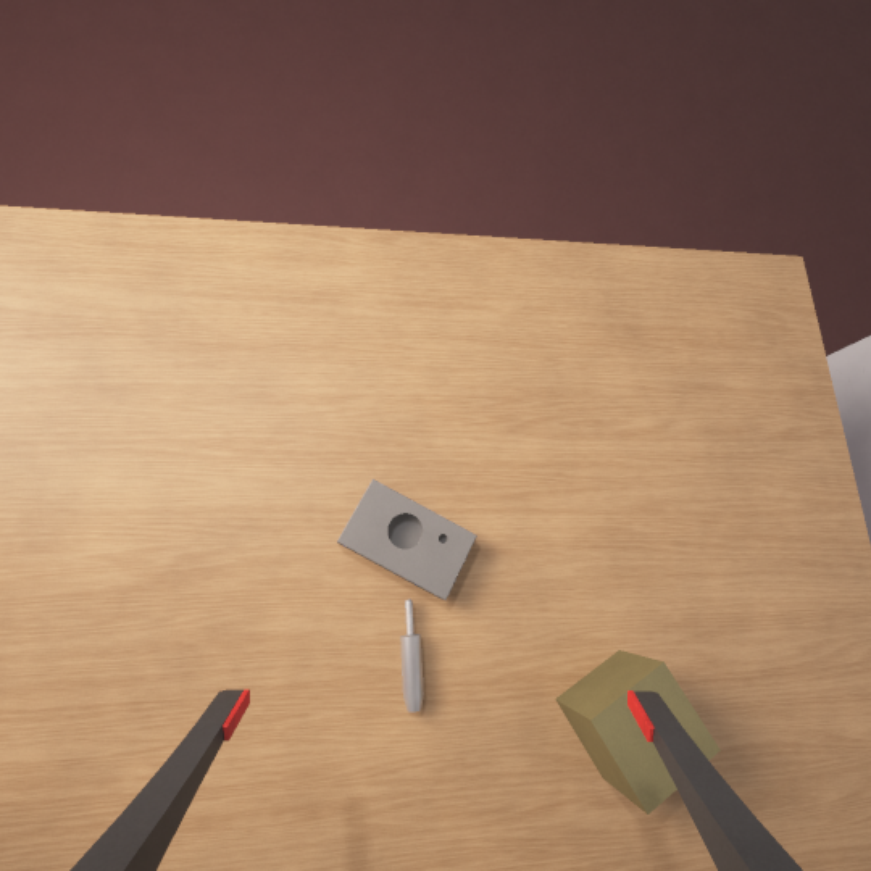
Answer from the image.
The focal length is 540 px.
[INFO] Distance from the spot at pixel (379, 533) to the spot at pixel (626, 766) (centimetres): 15.8
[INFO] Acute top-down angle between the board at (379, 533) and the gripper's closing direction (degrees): 27
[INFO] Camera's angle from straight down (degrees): 17
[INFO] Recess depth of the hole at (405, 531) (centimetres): 0.9
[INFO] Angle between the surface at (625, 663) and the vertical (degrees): 0
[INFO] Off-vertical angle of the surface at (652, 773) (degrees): 90
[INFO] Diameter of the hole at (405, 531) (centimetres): 1.9
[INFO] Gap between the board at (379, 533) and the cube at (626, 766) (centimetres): 8.0
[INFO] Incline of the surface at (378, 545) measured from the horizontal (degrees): 0
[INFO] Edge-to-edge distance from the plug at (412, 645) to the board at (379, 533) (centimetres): 0.8
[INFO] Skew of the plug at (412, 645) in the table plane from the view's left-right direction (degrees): 86
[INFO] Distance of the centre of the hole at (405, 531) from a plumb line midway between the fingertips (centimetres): 5.8
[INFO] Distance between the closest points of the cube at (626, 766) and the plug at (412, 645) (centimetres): 7.2
